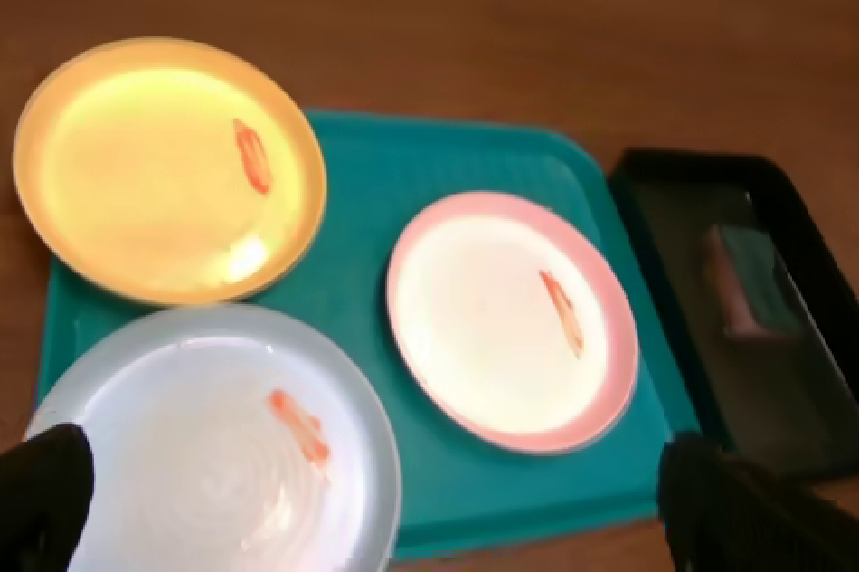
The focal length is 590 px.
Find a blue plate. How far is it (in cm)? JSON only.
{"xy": [216, 453], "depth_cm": 31.2}
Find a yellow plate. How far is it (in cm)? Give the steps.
Position in the image: (172, 169)
Opposite edges: (13, 171), (326, 171)
Size in the image = 326 - 13 = 313 px
Physical size ≈ 18.4 cm
Depth = focal length * physical size / size in the image = 590 * 18.4 / 313 = 34.7 cm
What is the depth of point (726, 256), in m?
0.486
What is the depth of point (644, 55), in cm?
63.7
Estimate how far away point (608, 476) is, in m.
0.383
